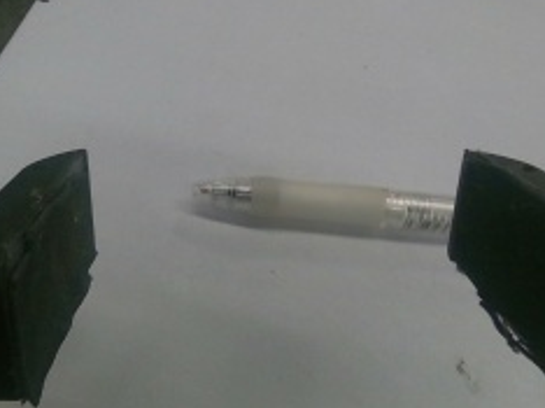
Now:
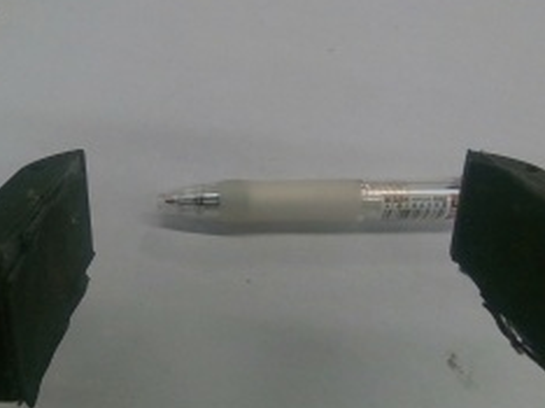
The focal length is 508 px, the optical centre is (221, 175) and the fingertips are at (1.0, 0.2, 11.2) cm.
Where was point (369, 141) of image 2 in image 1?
[395, 154]
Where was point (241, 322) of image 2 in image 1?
[262, 311]
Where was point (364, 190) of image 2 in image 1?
[388, 198]
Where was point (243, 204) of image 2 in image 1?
[273, 199]
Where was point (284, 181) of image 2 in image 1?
[313, 183]
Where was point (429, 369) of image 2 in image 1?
[439, 373]
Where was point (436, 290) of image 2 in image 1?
[450, 298]
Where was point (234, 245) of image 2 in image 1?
[261, 238]
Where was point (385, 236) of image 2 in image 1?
[405, 244]
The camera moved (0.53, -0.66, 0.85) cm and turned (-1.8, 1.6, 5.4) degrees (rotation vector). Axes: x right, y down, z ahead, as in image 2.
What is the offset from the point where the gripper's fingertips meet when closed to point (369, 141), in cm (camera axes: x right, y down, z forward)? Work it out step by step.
In image 1: (395, 154)
Lens distortion: small
Corrected for the turn = (395, 154) rotated by (1.8, -1.6, -5.4) degrees = (376, 123)
Parallax in y = 123 - 141 = -18 px
Pixels from centre = 123 - 175 = -52 px
Depth = (focal length * move down - pixels from centre * move ahead) / parallax = (508 * (-0.66) - (-52) * 0.85) / (-18) = (-335.28 - (-44.2)) / (-18) = -291.08 / (-18) = 16.2 cm
Right of the camera = (x - centre x) * depth / focal length = (369 - 221) * 16.2 / 508 = 4.7 cm
Down from the camera = (y - centre y) * depth / focal length = (141 - 175) * 16.2 / 508 = -1.1 cm
From the fingertips = (right, down, depth) - fingertips = (4.7, -1.1, 16.2) - (1.0, 0.2, 11.2) = (3.7, -1.3, 5.0) cm
Would closing now pinch that exact spot? no
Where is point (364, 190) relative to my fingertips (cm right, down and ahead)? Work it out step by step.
In image 1: (388, 198)
Lens distortion: small
Corrected for the turn = (388, 198) rotated by (1.8, -1.6, -5.4) degrees = (373, 167)
Parallax in y = 167 - 190 = -23 px
Pixels from centre = 167 - 175 = -8 px
Depth = (focal length * move down - pixels from centre * move ahead) / parallax = (508 * (-0.66) - (-8) * 0.85) / (-23) = (-335.28 - (-6.8)) / (-23) = -328.48 / (-23) = 14.3 cm
Right of the camera = (x - centre x) * depth / focal length = (364 - 221) * 14.3 / 508 = 4.0 cm
Down from the camera = (y - centre y) * depth / focal length = (190 - 175) * 14.3 / 508 = 0.4 cm
From the fingertips = (right, down, depth) - fingertips = (4.0, 0.4, 14.3) - (1.0, 0.2, 11.2) = (3.0, 0.2, 3.1) cm
Would closing now pinch that exact spot? no
